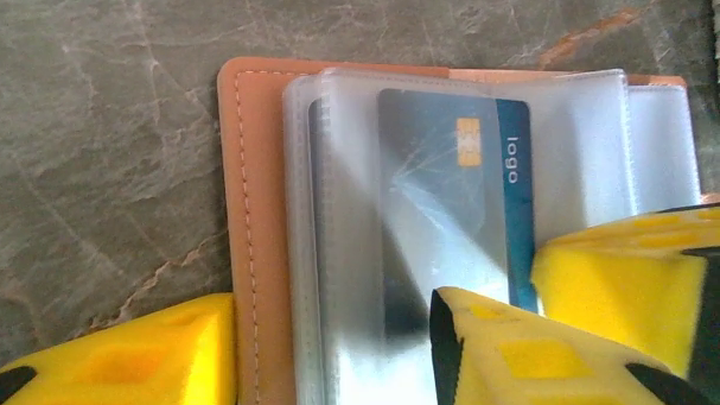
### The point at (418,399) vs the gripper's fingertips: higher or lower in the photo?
lower

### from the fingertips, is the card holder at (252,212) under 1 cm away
nope

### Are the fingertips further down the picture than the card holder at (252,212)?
yep

